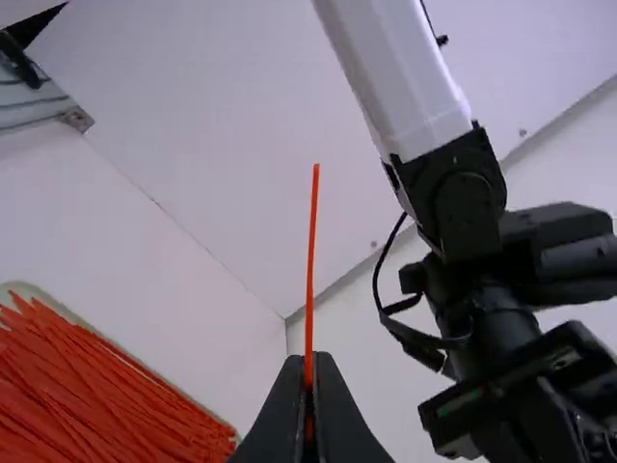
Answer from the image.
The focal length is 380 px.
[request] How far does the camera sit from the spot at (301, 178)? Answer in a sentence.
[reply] The spot at (301, 178) appears at a camera distance of 82.9 centimeters.
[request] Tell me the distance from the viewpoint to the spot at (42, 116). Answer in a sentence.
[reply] From the viewpoint of this photo, the spot at (42, 116) is 62.0 centimeters away.
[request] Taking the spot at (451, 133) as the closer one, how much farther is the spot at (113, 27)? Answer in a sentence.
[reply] The distance from the camera to the spot at (113, 27) exceeds that to the spot at (451, 133) by 45.3 centimeters.
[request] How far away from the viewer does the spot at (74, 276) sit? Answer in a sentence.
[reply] The spot at (74, 276) has a depth from the camera of 49.5 centimeters.
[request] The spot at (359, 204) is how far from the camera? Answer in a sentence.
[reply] From the lens, the spot at (359, 204) is about 87.2 centimeters away.
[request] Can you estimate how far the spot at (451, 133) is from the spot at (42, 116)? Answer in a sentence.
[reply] The straight-line distance between the spot at (42, 116) and the spot at (451, 133) is 67.4 centimeters.
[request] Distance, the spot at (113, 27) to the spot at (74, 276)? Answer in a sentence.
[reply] A string stretched from the spot at (113, 27) to the spot at (74, 276) would measure 46.6 centimeters.
